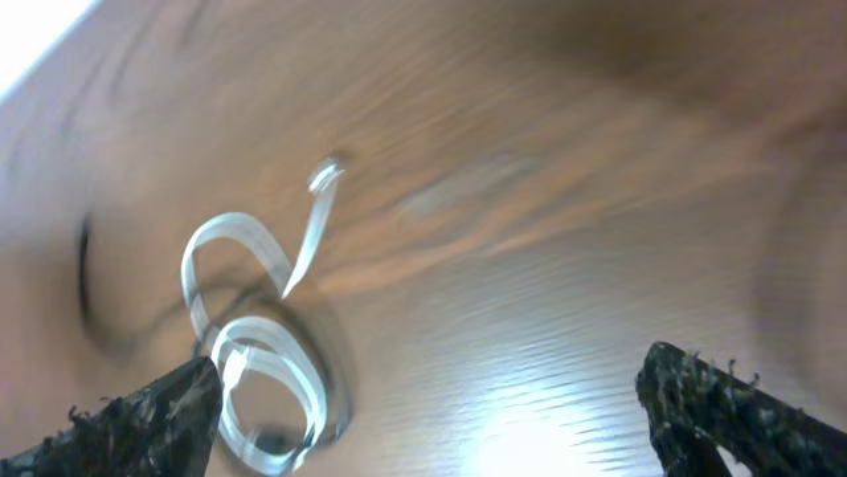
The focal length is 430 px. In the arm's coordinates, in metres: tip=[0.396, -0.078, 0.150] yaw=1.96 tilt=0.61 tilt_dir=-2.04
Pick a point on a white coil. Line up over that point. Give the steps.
White coil: at (283, 363)
Spot straight below the gripper: (538, 305)
Offset right in the picture ≈ -0.187 m
Offset up in the picture ≈ -0.056 m
Picture right, in the arm's axes = (cos(yaw), sin(yaw)) = (cos(1.96), sin(1.96)) = (-0.379, 0.925)
Picture up, in the arm's axes = (-sin(yaw), cos(yaw)) = (-0.925, -0.379)
Move = offset right * picture right + offset up * picture up = -0.187 * (-0.379, 0.925) + (-0.056) * (-0.925, -0.379) = (0.123, -0.152) m
Target = tip + move = (0.396, -0.078) + (0.123, -0.152) = (0.519, -0.230) m
Distance to move = sqrt(0.123^2 + (-0.152)^2) = 0.196 m
Lined up before moving (within 0.02 m)? 0.196 >= 0.02, so no
